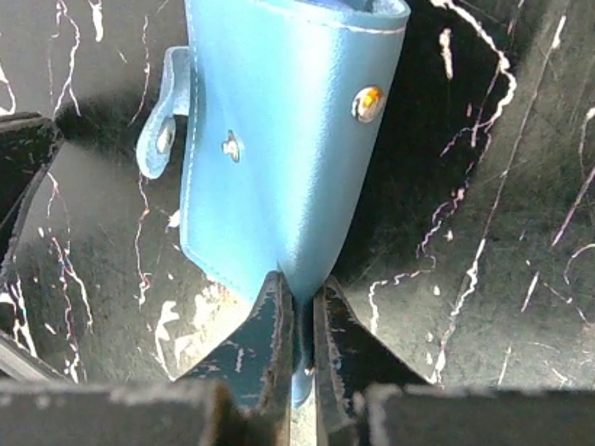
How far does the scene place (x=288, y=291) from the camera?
0.129m

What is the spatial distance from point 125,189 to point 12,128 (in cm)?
4.3

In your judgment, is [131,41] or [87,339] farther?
[87,339]

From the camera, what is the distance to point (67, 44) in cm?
20.3

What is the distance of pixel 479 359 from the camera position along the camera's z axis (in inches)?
6.10

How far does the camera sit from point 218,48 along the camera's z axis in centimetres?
12.8

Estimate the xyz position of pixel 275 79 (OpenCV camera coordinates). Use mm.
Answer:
(-4, -26, 102)

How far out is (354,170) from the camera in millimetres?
108

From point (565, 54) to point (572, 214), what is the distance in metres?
0.036

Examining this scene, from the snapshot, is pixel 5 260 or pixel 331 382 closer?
pixel 331 382

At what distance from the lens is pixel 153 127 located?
0.164 metres

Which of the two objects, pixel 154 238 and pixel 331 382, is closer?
pixel 331 382

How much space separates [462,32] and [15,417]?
122 millimetres

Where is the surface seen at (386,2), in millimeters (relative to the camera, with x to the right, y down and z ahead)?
(17, -41, 106)

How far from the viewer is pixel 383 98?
0.330 feet

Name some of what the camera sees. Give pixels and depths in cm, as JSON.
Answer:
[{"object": "blue card holder", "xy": [279, 111], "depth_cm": 10.5}]

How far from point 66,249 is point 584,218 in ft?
0.675

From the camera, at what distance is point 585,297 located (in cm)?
13.3
